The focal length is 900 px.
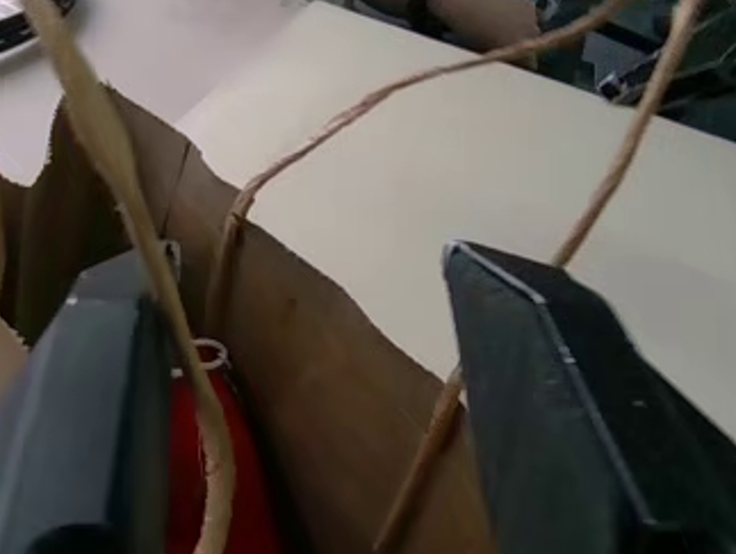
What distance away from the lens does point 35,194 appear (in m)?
0.201

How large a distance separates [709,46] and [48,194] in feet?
0.496

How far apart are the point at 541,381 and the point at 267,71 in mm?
546

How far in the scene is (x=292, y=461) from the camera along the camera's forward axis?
0.741ft

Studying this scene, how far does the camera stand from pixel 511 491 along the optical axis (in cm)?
8.6

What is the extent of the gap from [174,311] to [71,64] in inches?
1.30

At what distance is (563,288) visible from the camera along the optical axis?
0.089m

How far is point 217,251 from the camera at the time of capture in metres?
0.226

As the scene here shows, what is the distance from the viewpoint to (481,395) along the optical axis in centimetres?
9.7

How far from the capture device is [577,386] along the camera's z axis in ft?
0.250

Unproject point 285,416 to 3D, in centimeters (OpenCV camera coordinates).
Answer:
(-2.1, 3.4, 22.5)

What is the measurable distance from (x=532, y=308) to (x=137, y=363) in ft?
0.119

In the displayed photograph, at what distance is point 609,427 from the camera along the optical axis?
7.3 cm

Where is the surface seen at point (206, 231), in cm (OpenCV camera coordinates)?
(-4.1, -1.2, 22.7)

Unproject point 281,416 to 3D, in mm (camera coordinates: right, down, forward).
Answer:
(-22, 34, 226)

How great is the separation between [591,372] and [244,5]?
0.674m

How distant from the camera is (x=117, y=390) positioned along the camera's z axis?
7.1 cm
